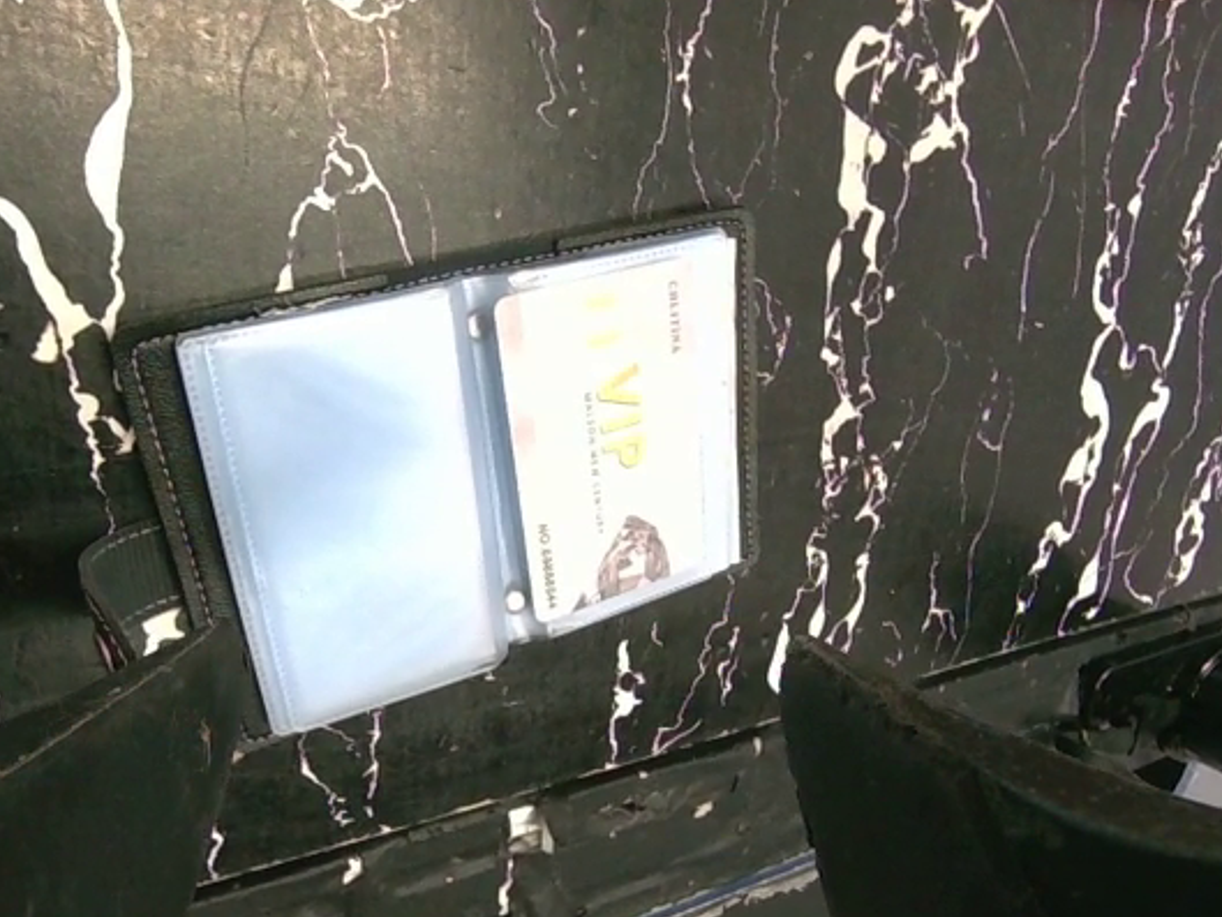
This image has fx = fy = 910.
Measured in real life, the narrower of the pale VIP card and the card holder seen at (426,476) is the pale VIP card.
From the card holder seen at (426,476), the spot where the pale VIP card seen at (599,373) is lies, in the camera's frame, 4 cm to the right, 3 cm up and 1 cm forward.
